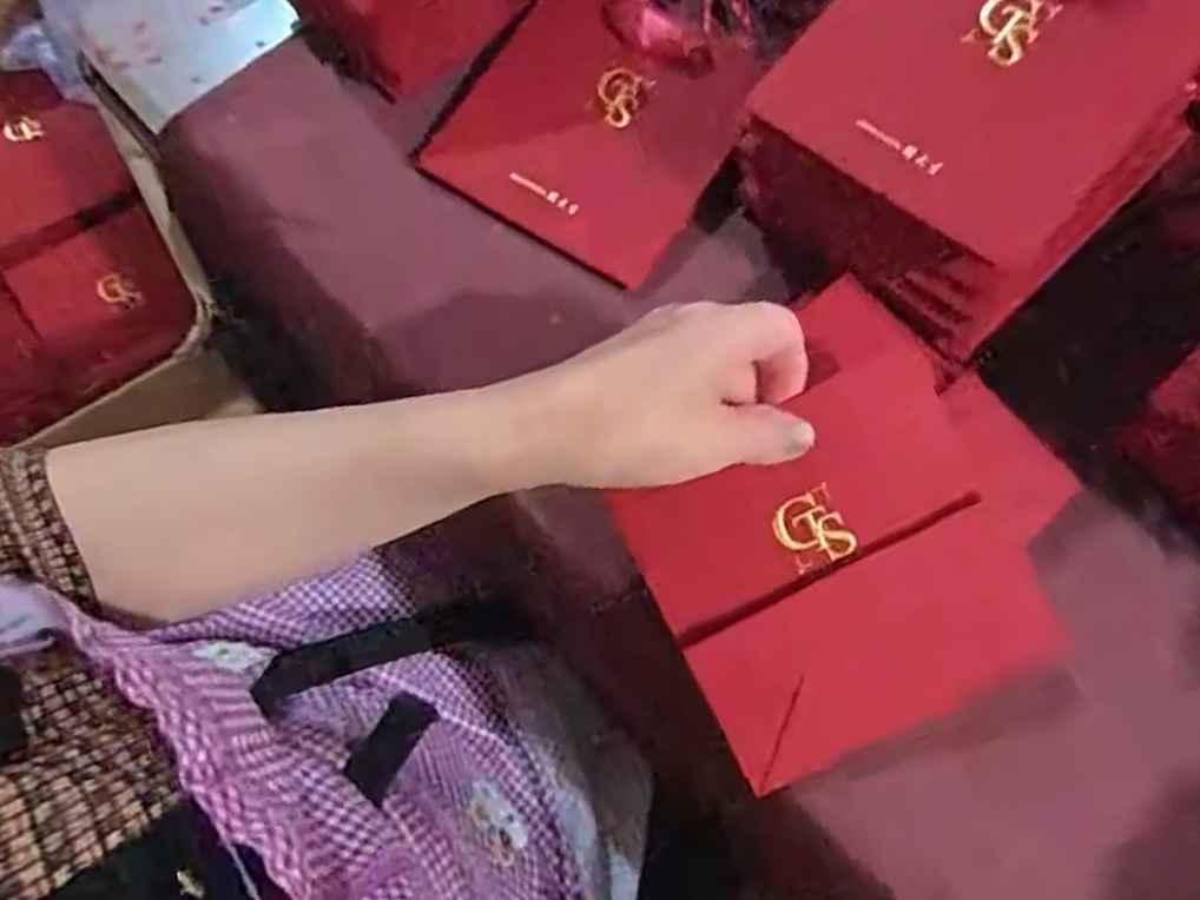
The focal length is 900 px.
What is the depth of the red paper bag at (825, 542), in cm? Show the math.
Edge pixels: (808, 301), (998, 684)
Real size ≈ 17.6 cm
Apparent size = √((998 − 808)² + (684 − 301)²) = 428 px
Distance from the camera = focal length × real size ÷ apparent size = 900 × 17.6 ÷ 428 = 37.0 cm
